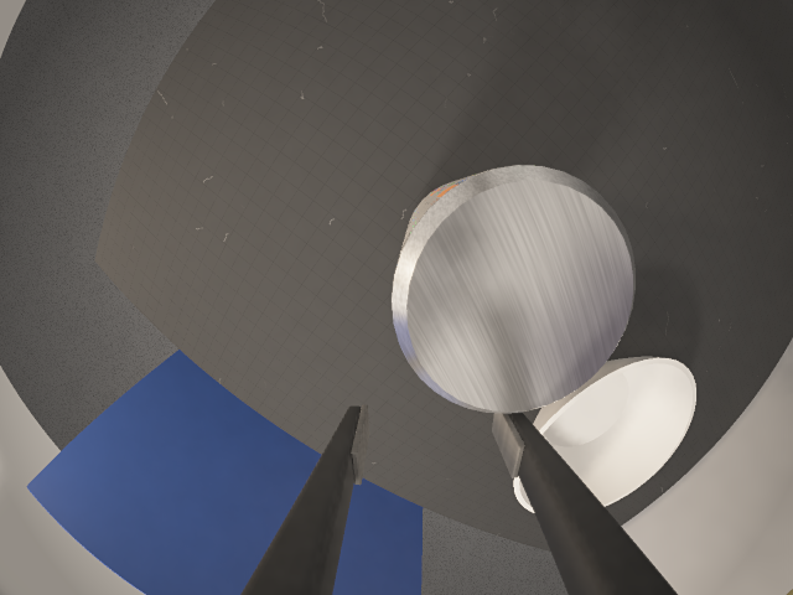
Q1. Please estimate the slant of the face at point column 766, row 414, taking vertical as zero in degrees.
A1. 0 degrees

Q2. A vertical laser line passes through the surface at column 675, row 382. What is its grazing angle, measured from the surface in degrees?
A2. 28 degrees

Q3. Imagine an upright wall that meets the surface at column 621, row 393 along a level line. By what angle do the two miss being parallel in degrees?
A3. 89 degrees

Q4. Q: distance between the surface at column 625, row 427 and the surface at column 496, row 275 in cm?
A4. 24.4cm

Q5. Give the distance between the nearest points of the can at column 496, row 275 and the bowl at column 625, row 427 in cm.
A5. 5.4cm

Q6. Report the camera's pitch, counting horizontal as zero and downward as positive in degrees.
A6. 71 degrees

